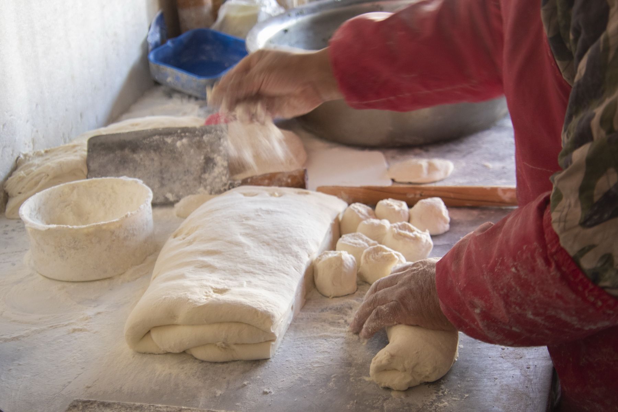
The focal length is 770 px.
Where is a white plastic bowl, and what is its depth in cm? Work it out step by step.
Position in the image: (89, 228)
Edges: (29, 239), (151, 215)
Size in pixels = √((151 - 29)² + (239 - 215)²) = 124 px
Real size ≈ 14.3 cm
Depth = focal length · real size / size in pixels = 770 · 14.3 / 124 = 88.8 cm
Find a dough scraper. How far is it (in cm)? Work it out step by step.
Position in the image: (175, 161)
Edges: (88, 152), (305, 176)
Size in pixels = √((305 - 88)² + (176 - 152)²) = 218 px
Real size ≈ 29.5 cm
Depth = focal length · real size / size in pixels = 770 · 29.5 / 218 = 104.2 cm
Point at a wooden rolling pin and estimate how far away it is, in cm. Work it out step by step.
Position in the image: (426, 192)
Edges: (317, 190), (515, 196)
Size in pixels = √((515 - 317)² + (196 - 190)²) = 198 px
Real size ≈ 26.1 cm
Depth = focal length · real size / size in pixels = 770 · 26.1 / 198 = 101.5 cm
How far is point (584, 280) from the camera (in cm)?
56.6
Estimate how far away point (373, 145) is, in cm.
122.6
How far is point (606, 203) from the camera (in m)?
0.542
